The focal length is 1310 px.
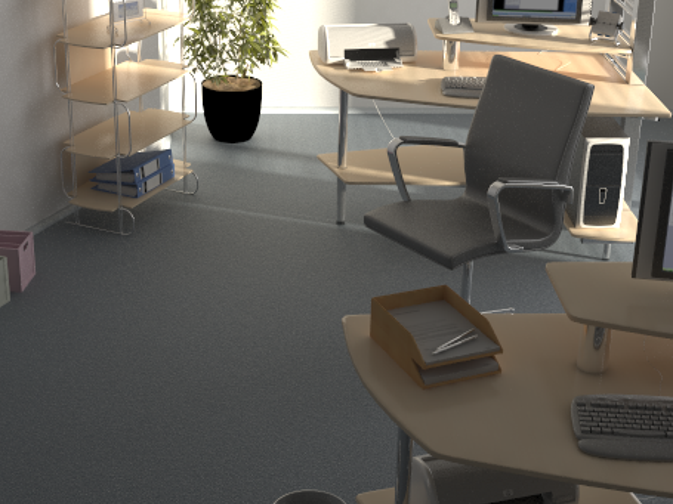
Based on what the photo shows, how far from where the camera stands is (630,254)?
5.87 m

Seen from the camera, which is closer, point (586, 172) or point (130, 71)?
point (586, 172)

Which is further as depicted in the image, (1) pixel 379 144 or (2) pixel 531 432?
(1) pixel 379 144

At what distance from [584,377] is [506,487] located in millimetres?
384

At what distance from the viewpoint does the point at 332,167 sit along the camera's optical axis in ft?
19.7

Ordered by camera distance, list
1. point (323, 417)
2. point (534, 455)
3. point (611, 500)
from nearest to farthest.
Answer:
1. point (534, 455)
2. point (611, 500)
3. point (323, 417)

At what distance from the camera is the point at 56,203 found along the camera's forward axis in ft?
20.0

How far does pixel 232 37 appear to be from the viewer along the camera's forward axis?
7.49 metres

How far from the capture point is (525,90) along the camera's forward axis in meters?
4.83

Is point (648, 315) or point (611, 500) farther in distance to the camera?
point (611, 500)

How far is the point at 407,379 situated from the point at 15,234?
8.81 ft

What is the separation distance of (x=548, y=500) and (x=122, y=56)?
364 centimetres

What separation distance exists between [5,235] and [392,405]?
108 inches

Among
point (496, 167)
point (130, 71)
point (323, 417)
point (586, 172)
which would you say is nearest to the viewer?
point (323, 417)

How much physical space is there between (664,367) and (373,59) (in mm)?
2932

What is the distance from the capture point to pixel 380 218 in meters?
4.79

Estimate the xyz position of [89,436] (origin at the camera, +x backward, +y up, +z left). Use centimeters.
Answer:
(-439, -62, 82)

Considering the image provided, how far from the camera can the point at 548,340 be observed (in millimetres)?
3509

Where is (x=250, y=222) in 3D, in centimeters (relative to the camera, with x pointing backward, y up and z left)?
(-612, 14, 40)

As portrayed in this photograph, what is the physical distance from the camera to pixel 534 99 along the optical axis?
4796 mm

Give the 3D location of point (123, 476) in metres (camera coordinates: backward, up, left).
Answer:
(-4.18, -0.71, 0.67)

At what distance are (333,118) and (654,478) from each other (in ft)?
16.0

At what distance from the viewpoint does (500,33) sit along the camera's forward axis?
5.91m
